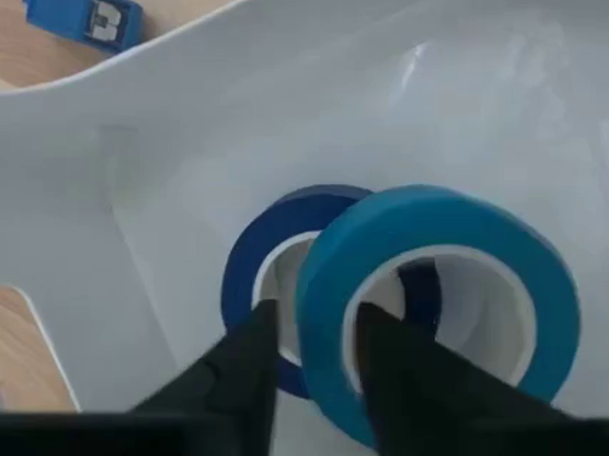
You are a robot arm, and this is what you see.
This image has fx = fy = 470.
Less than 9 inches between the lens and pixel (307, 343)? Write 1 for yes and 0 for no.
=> 1
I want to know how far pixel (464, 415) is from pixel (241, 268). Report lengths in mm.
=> Somewhere around 81 millimetres.
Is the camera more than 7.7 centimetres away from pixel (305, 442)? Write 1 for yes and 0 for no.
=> 1
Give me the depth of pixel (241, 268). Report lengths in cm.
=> Somewhere near 13.0 centimetres.
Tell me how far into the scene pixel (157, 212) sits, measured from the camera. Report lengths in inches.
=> Approximately 6.5 inches.
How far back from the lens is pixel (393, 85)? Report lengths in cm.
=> Somewhere near 14.5 centimetres.
